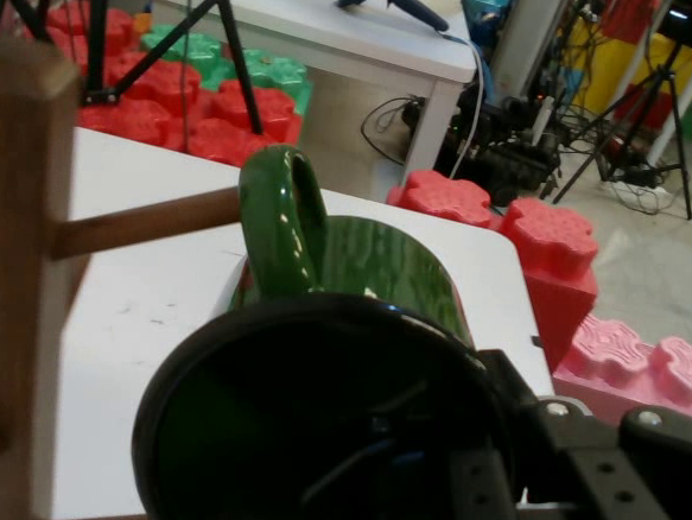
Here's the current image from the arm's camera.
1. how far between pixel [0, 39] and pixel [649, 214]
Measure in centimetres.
256.1 cm
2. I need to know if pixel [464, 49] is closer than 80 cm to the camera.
No
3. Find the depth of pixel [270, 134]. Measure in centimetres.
108.9 cm
